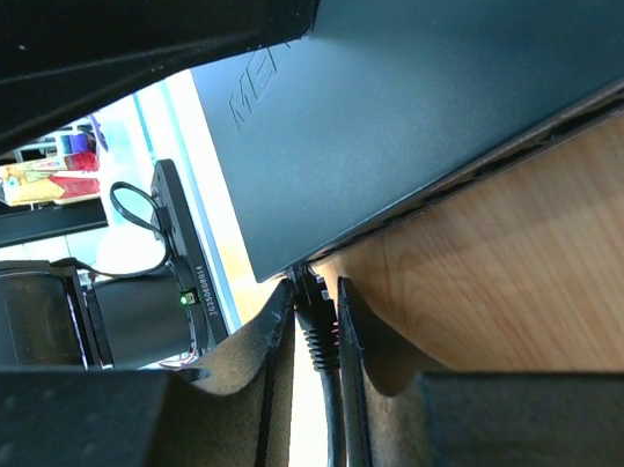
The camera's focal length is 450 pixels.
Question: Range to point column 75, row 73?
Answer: 0.070 metres

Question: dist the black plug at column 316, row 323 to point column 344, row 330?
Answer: 0.033 metres

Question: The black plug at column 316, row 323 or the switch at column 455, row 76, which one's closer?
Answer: the switch

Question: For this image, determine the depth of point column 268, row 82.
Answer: 0.114 metres

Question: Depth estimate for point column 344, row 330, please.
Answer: 0.107 metres

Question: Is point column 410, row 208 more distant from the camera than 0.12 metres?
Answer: no

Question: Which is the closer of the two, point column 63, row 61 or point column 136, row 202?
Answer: point column 63, row 61

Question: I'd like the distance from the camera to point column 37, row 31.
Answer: 0.064 metres

